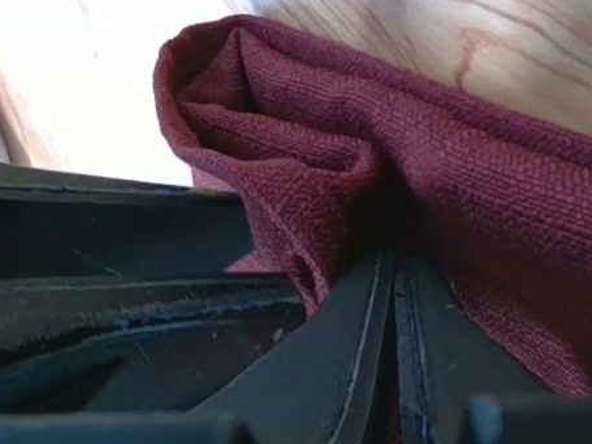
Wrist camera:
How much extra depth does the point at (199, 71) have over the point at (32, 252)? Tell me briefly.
About 1.8 inches.
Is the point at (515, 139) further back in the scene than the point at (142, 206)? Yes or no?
No
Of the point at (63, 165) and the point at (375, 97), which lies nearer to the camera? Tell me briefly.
The closer one is the point at (375, 97).
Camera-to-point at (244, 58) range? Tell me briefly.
Estimated at 7.0 inches.
